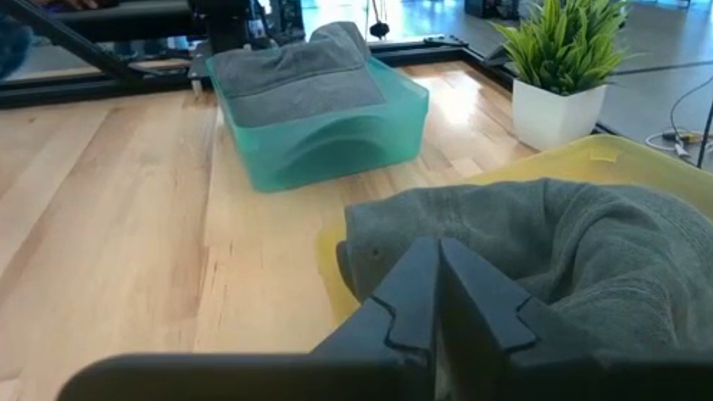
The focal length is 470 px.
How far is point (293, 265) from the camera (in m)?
0.341
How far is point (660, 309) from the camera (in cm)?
14.7
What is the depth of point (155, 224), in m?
0.386
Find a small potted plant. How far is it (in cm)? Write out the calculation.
Position in the image: (562, 51)
Edge pixels: (517, 68), (619, 50)
Size in the image = sqrt((619 - 517)^2 + (68 - 50)^2) = 104 px
True size ≈ 9.4 cm
Distance from the camera = focal length * true size / size in the image = 470 * 9.4 / 104 = 42.5 cm
